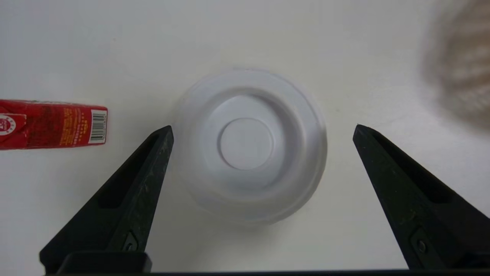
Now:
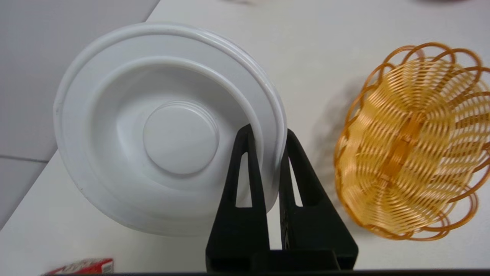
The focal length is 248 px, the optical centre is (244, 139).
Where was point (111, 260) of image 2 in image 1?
[106, 110]
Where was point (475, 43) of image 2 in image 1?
out of view
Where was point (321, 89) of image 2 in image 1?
out of view
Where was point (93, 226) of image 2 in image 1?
[80, 61]
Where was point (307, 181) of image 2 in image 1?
on the gripper
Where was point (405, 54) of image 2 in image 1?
out of view
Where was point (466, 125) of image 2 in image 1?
out of view
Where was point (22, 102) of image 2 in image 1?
out of view
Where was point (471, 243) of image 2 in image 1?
out of view
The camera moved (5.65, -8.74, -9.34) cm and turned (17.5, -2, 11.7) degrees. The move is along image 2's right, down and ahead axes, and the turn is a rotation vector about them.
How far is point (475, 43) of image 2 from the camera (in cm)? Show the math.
Match in image 1: out of view, so can't triangulate
Estimated depth ≈ 26.3 cm
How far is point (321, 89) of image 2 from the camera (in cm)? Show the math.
Match in image 1: out of view, so can't triangulate
Estimated depth ≈ 29.6 cm
